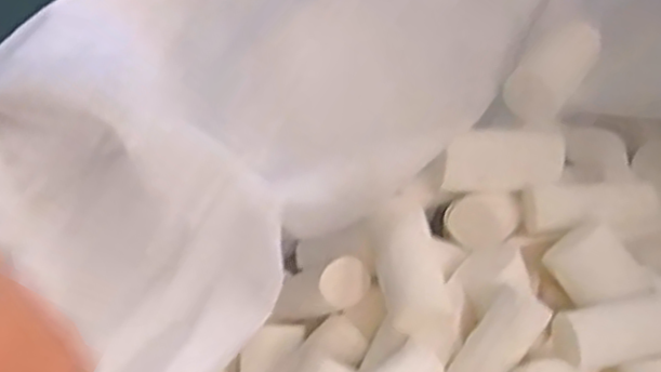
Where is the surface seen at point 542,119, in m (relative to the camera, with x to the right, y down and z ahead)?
(0.213, -0.067, 0.775)

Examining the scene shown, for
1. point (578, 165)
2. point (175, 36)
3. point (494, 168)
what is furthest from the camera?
point (578, 165)

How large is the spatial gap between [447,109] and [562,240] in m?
0.16

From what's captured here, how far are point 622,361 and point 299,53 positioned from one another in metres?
0.38

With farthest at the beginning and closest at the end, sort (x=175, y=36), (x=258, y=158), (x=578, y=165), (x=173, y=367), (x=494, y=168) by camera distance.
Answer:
1. (x=578, y=165)
2. (x=494, y=168)
3. (x=175, y=36)
4. (x=258, y=158)
5. (x=173, y=367)

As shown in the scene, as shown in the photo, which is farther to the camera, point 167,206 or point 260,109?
point 260,109

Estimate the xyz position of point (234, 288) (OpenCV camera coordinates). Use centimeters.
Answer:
(-6.8, 7.2, 54.6)

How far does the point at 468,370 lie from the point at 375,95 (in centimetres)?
24.7

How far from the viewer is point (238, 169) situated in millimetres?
565

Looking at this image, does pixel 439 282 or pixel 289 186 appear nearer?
pixel 289 186

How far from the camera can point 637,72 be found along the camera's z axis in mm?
743

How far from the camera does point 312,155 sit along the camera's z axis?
0.64 metres

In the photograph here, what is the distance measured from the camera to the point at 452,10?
0.75 meters

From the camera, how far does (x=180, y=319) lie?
52.3 centimetres

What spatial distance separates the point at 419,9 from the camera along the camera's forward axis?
2.390 ft

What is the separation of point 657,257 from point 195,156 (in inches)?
19.35

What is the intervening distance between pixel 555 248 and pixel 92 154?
0.42 m

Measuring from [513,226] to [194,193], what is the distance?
0.35 meters

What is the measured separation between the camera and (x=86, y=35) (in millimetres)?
612

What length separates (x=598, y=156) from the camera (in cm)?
77.4

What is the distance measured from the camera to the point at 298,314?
719 millimetres

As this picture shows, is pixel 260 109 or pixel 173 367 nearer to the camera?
pixel 173 367

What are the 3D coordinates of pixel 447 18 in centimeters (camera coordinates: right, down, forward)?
(11.2, -16.1, 74.2)
